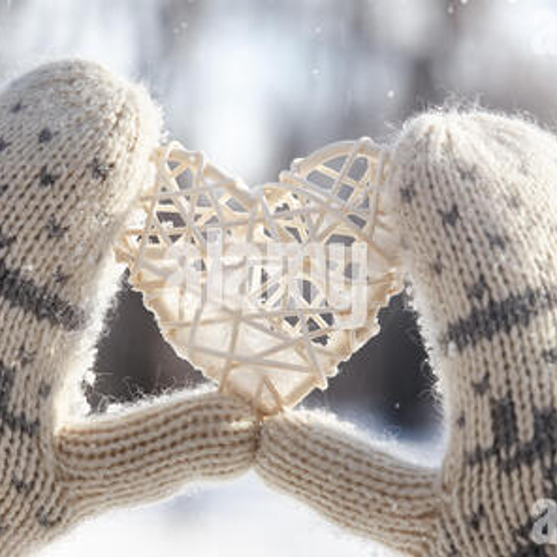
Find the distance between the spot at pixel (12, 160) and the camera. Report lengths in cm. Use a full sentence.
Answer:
From the look of it, the spot at pixel (12, 160) is 58.4 cm from the camera.
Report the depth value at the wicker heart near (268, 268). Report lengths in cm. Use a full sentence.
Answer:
Along the camera's viewing axis, the wicker heart near (268, 268) is 60.7 cm out.
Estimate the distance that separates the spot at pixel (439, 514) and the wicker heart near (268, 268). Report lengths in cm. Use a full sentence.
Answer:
The estimated distance from the wicker heart near (268, 268) to the spot at pixel (439, 514) is 12.3 cm.
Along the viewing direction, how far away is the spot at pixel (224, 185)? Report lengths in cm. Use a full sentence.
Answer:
The spot at pixel (224, 185) sits 59.5 cm from the camera.
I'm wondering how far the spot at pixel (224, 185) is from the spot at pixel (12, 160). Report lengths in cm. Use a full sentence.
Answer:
The segment joining the spot at pixel (12, 160) and the spot at pixel (224, 185) has a length of 8.5 cm.
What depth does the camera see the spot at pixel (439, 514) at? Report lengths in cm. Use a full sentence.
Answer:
From the look of it, the spot at pixel (439, 514) is 56.4 cm from the camera.
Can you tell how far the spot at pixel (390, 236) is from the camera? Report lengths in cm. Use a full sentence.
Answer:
The spot at pixel (390, 236) lies at roughly 59.0 cm from the camera.
